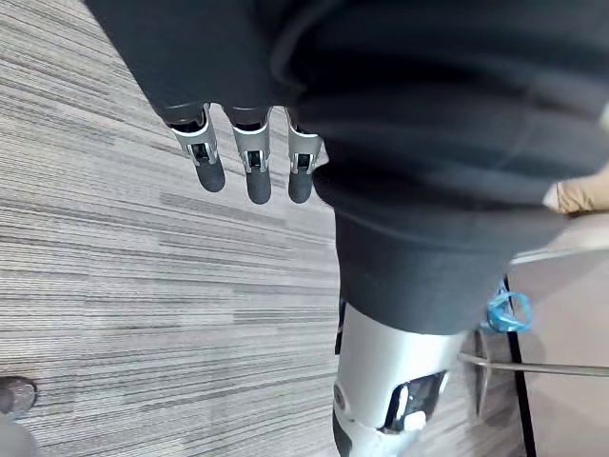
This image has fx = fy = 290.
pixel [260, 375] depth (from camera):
64 cm
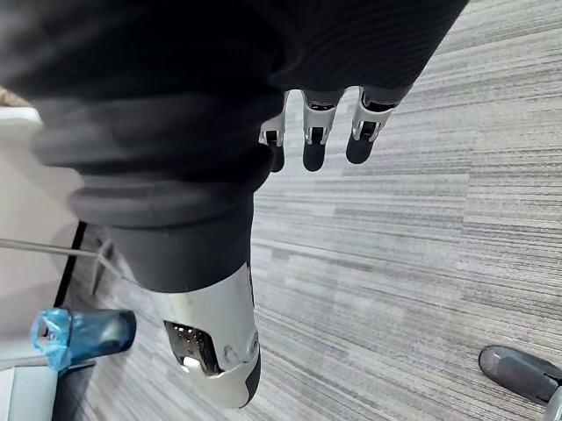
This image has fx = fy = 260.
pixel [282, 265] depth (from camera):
76 cm
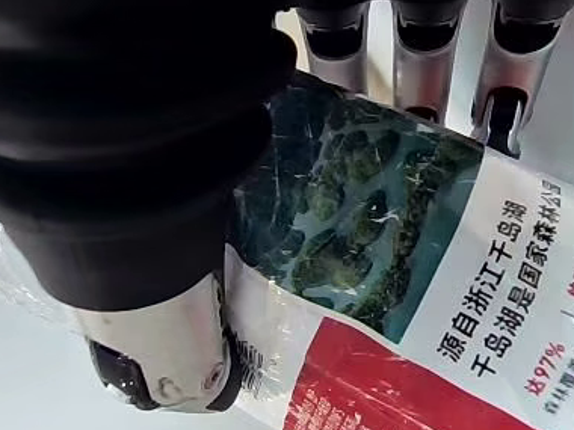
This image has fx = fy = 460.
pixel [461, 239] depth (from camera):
7 cm
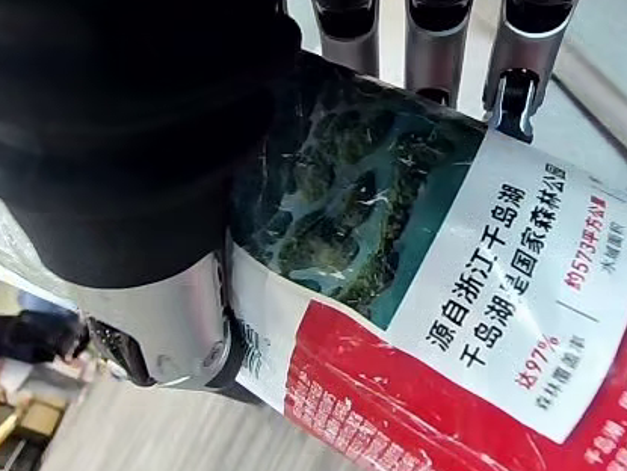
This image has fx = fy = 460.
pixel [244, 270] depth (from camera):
8 cm
